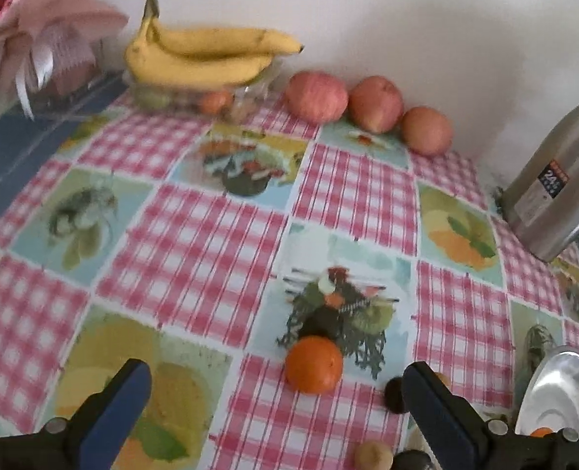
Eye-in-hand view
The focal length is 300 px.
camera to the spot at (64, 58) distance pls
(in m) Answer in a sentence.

Measured from the camera, the spot at (64, 58) is 0.258 m away.

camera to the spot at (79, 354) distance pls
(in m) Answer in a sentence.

Measured from the camera, the spot at (79, 354) is 0.159 m away.

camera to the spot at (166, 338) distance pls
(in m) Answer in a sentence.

Measured from the camera, the spot at (166, 338) is 0.181 m away.

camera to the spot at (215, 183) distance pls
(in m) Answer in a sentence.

Measured from the camera, the spot at (215, 183) is 0.271 m away.

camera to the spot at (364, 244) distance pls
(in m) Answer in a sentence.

Measured from the camera, the spot at (364, 244) is 0.259 m away.

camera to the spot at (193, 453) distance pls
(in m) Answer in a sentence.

Measured from the camera, the spot at (193, 453) is 0.139 m away.

